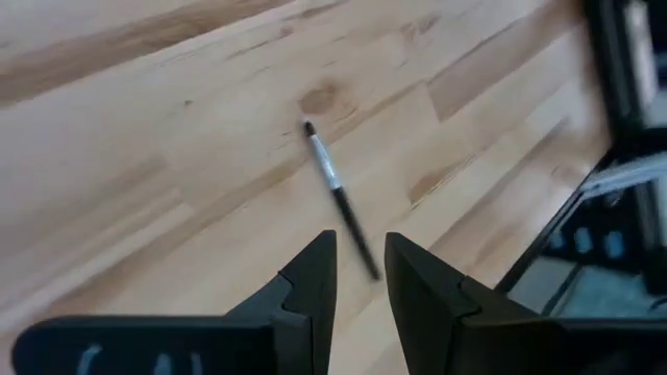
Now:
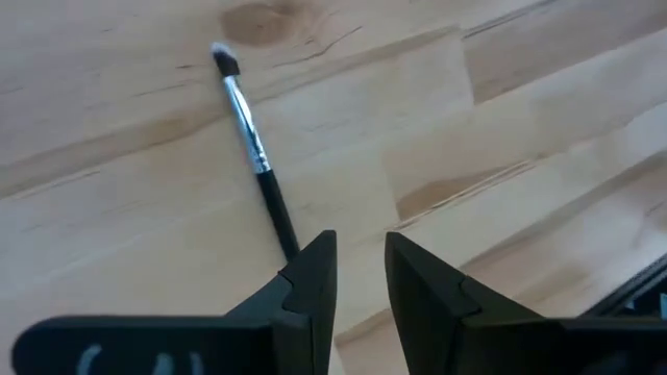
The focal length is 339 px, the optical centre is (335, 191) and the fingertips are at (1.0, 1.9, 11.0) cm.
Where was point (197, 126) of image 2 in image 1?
[297, 167]
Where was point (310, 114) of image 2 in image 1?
[354, 147]
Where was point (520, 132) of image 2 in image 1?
[468, 135]
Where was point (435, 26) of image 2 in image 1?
[411, 81]
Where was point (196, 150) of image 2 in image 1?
[298, 182]
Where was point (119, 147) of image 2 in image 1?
[258, 188]
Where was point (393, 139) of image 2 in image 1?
[399, 153]
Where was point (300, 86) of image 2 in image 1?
[347, 132]
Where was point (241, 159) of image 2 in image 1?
[322, 183]
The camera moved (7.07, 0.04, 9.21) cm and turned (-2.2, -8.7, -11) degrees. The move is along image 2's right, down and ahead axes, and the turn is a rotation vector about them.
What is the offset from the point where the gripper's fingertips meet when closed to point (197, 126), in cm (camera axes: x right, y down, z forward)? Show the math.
Same point in image 1: (297, 167)
Lens distortion: small
Without the rotation = (297, 167) rotated by (2.2, 8.7, 11) degrees = (355, 152)
Shift in x = 355 - 197 = 158 px
Pixels from centre = 355 - 335 = 20 px
Depth = (focal length * move right - pixels from centre * move ahead) / shift = (339 * 7.07 - 20 * 9.21) / 158 = (2396.73 - 184.2) / 158 = 2212.53 / 158 = 14.0 cm
Right of the camera = (x - centre x) * depth / focal length = (197 - 335) * 14.0 / 339 = -5.7 cm
Down from the camera = (y - centre y) * depth / focal length = (126 - 191) * 14.0 / 339 = -2.7 cm
Offset = (right, down, depth) - fingertips = (-5.7, -2.7, 14.0) - (1.0, 1.9, 11.0) = (-6.7, -4.6, 3.0) cm
Between the fingers? no
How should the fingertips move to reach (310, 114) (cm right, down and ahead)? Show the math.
Same point in image 1: (354, 147)
Lens distortion: small
Without the rotation = (354, 147) rotated by (2.2, 8.7, 11) degrees = (416, 142)
Shift in x = 416 - 310 = 106 px
Pixels from centre = 416 - 335 = 81 px
Depth = (focal length * move right - pixels from centre * move ahead) / shift = (339 * 7.07 - 81 * 9.21) / 106 = (2396.73 - 746.01) / 106 = 1650.72 / 106 = 15.6 cm
Right of the camera = (x - centre x) * depth / focal length = (310 - 335) * 15.6 / 339 = -1.2 cm
Down from the camera = (y - centre y) * depth / focal length = (114 - 191) * 15.6 / 339 = -3.5 cm
Offset = (right, down, depth) - fingertips = (-1.2, -3.5, 15.6) - (1.0, 1.9, 11.0) = (-2.2, -5.4, 4.6) cm
Between the fingers? no
